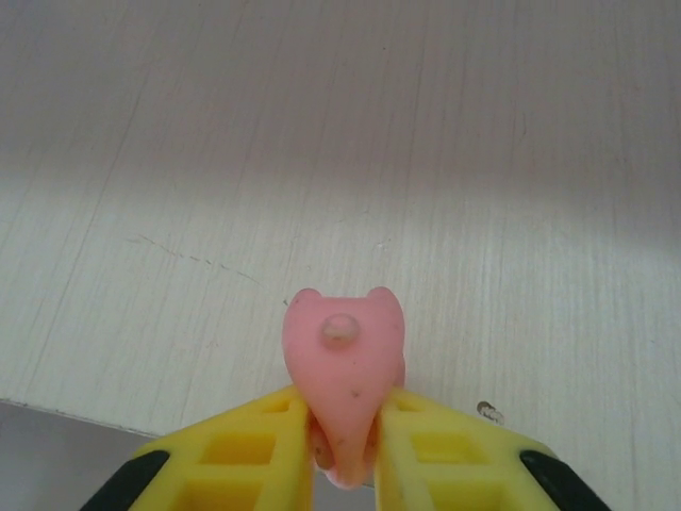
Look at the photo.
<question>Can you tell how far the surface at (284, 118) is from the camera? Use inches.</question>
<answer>5.9 inches.</answer>
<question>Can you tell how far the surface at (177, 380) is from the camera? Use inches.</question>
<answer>4.9 inches.</answer>
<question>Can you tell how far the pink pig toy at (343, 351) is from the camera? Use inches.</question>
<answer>3.0 inches.</answer>
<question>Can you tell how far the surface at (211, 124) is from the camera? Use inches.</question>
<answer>6.1 inches.</answer>
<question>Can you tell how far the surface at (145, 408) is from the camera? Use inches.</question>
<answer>4.9 inches.</answer>
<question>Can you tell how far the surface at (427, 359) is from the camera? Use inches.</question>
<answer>4.4 inches.</answer>
